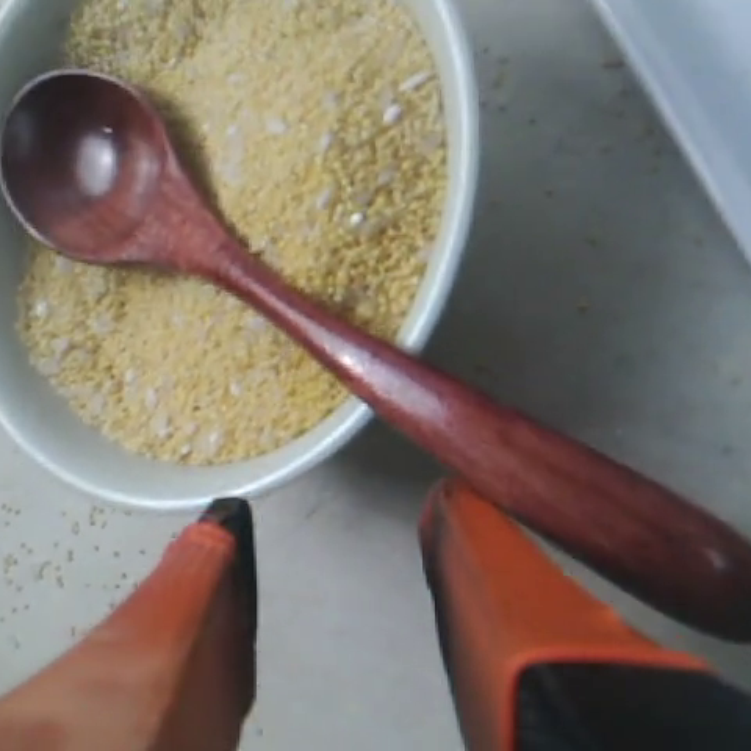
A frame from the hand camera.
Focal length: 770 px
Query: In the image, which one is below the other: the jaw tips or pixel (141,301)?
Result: the jaw tips
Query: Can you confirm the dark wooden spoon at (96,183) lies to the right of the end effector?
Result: no
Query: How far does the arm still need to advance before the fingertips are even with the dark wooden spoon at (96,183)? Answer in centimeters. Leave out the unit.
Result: 7.1
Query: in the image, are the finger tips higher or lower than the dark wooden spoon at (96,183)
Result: lower
